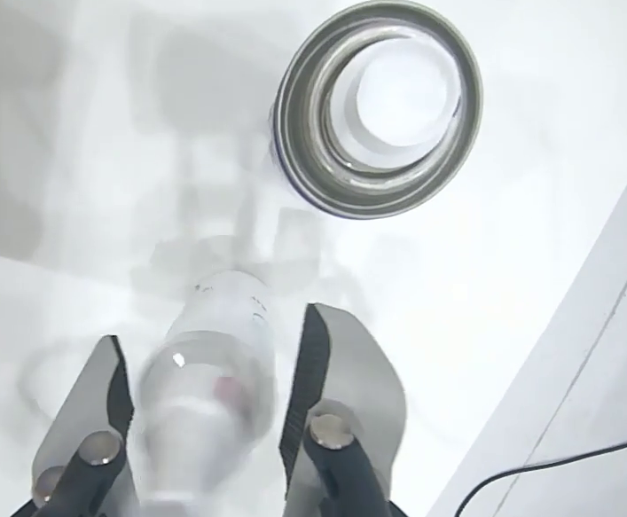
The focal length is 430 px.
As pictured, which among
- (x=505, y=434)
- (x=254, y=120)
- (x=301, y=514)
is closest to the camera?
(x=301, y=514)

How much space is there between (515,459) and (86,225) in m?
0.934

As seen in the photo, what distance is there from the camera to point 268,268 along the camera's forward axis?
0.206 meters

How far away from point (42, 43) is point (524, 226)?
0.738 feet

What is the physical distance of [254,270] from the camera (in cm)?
20.6

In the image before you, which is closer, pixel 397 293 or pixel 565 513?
pixel 397 293

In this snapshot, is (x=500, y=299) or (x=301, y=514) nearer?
(x=301, y=514)

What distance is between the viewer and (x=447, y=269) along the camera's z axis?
21.2 cm

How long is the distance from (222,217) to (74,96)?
0.084m

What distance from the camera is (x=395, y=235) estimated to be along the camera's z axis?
20.7cm

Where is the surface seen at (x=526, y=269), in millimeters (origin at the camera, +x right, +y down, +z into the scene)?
(95, 7, 216)

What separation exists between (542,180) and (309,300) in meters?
0.113

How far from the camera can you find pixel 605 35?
0.198 meters

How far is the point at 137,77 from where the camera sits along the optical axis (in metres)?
0.183

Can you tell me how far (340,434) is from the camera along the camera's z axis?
0.080m

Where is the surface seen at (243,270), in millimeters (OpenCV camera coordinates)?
(-35, 8, 205)

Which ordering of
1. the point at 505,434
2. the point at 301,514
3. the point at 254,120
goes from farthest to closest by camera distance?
1. the point at 505,434
2. the point at 254,120
3. the point at 301,514

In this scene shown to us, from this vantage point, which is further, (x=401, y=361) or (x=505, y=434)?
(x=505, y=434)

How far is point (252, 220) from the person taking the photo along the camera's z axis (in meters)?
0.201

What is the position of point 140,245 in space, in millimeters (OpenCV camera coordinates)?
(-83, -5, 198)

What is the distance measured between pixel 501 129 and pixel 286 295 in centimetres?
11.6

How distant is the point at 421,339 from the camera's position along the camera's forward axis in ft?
0.719

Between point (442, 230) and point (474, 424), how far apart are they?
0.104 m
